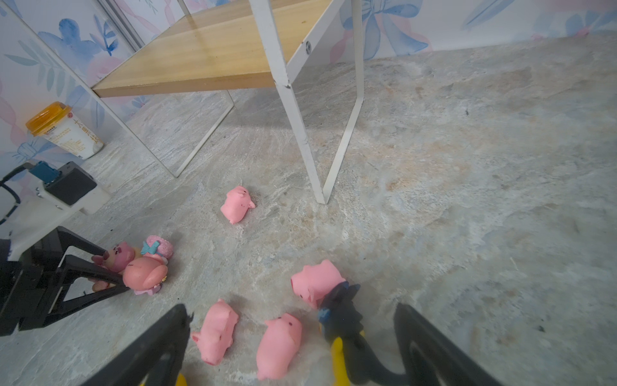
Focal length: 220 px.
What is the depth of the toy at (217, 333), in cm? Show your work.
True size ≈ 3.3 cm
Endpoints: (203, 323), (231, 344)
Size in pixels = √((231 - 203)² + (344 - 323)²) = 35 px
Depth = focal length × true size / size in pixels = 220 × 3.3 / 35 = 20.7 cm
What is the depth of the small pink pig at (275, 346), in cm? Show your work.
True size ≈ 3.1 cm
Endpoints: (260, 343), (296, 352)
Size in pixels = √((296 - 260)² + (352 - 343)²) = 37 px
Depth = focal length × true size / size in pixels = 220 × 3.1 / 37 = 18.4 cm
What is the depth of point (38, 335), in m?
0.284
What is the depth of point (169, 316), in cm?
8.3
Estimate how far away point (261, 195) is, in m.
0.310
